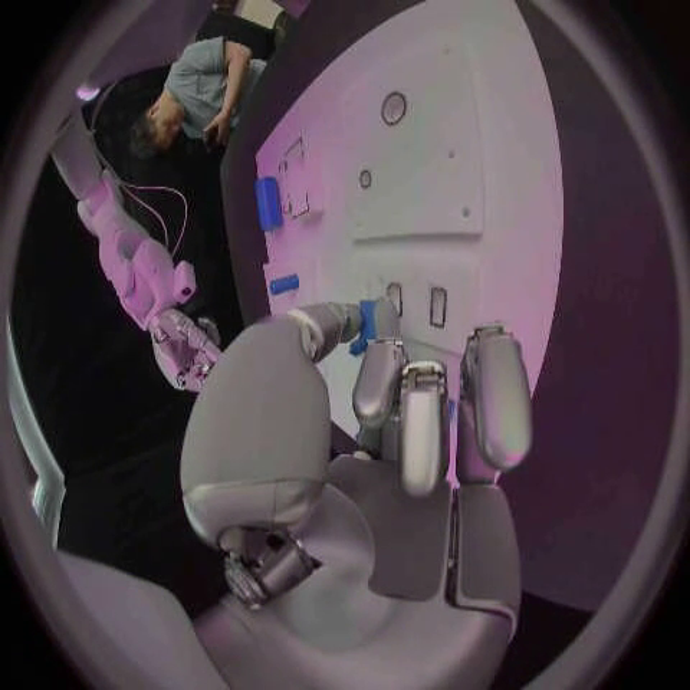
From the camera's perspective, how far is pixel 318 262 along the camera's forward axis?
0.230m

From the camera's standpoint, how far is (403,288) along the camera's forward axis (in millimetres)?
152

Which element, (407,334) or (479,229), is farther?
(407,334)

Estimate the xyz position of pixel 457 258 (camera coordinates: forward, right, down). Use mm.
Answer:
(117, 75, -48)

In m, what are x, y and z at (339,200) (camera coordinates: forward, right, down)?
(0.178, -0.008, -0.116)

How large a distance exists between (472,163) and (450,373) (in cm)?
12.2

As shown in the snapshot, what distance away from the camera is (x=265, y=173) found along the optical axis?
0.880 feet

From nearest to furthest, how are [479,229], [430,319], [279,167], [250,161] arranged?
1. [479,229]
2. [430,319]
3. [279,167]
4. [250,161]

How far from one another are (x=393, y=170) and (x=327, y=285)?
0.129 meters

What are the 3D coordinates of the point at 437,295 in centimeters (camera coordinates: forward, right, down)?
(13.2, 6.5, -2.9)

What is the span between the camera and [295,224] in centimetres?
24.5

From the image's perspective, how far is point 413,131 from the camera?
10.2 cm

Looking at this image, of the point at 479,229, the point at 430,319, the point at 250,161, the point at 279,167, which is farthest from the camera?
the point at 250,161

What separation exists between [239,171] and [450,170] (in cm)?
50.3

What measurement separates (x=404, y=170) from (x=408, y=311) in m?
0.087

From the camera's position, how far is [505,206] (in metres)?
0.084

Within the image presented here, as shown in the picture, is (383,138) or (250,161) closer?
(383,138)

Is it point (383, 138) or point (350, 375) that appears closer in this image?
point (383, 138)

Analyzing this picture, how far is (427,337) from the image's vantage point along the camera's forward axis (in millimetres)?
147

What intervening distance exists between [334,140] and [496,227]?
0.531 ft

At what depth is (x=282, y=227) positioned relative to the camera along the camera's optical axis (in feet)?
0.888

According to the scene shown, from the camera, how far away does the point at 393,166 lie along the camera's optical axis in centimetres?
12.2

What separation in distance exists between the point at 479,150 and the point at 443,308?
90 millimetres
